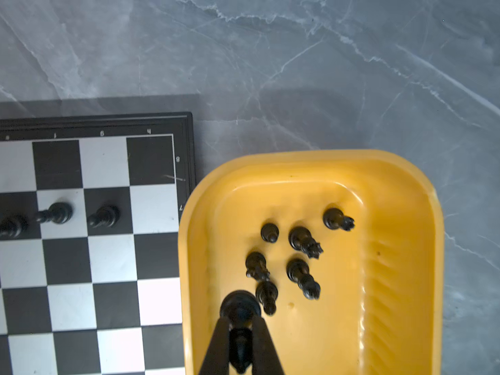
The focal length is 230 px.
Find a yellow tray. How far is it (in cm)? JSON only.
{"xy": [434, 247], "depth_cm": 14.2}
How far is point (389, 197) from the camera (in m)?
0.172
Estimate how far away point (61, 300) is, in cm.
18.4
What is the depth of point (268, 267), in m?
0.204
